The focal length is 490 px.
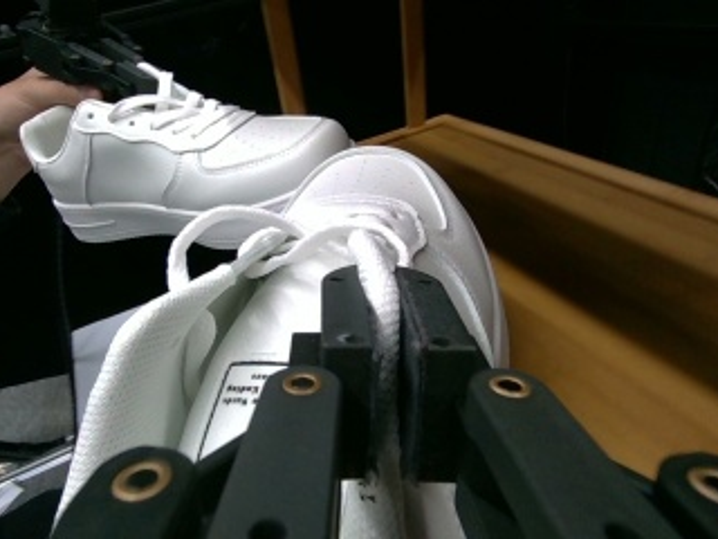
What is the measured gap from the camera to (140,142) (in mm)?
319

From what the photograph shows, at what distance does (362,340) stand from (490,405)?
0.023m

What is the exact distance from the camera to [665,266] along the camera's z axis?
0.284 metres

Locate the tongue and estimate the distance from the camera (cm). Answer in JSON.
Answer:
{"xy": [243, 340], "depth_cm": 14.4}

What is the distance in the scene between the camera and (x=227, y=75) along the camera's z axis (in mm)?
1077

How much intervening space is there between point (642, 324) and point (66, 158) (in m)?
0.375

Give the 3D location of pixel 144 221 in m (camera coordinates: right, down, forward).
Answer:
(-0.160, -0.036, 0.354)

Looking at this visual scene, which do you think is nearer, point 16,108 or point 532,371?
point 532,371

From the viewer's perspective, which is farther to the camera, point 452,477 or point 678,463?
point 452,477

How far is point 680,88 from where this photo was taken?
135.3cm

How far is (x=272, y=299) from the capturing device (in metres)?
0.159

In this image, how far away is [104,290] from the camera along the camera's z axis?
3.983 ft

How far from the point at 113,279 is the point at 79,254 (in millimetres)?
102

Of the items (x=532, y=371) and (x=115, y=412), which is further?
(x=532, y=371)

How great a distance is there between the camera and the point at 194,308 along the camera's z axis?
13.2 centimetres

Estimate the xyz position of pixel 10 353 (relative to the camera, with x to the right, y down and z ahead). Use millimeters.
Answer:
(-942, 227, 1248)

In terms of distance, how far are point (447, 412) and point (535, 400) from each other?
1.6 cm

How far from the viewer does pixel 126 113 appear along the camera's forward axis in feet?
1.085
